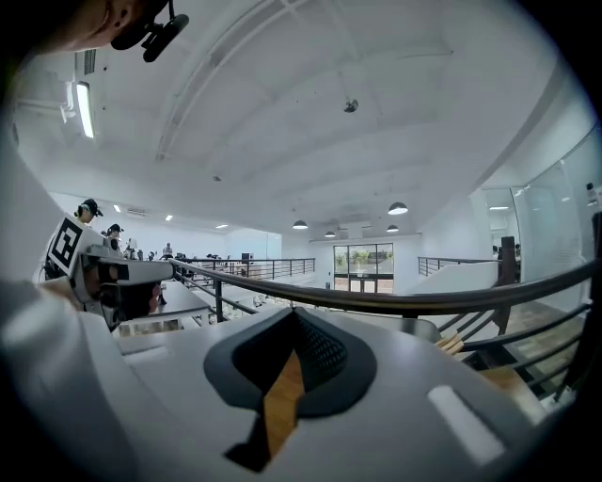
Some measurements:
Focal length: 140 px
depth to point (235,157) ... 3306 mm
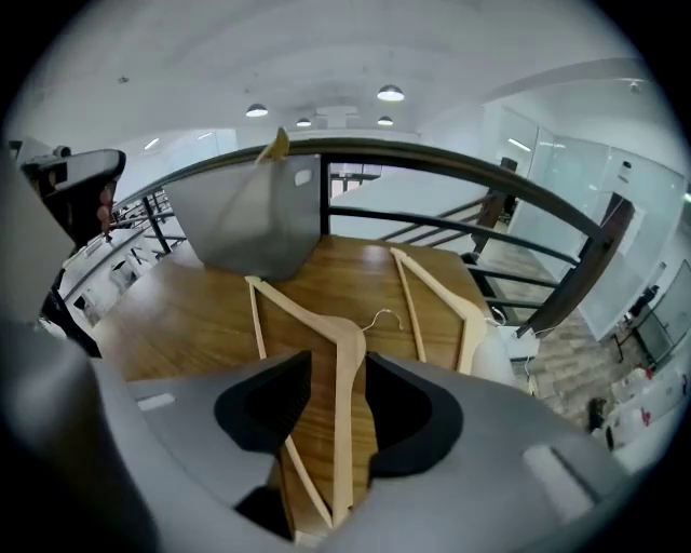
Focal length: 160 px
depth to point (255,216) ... 250 mm
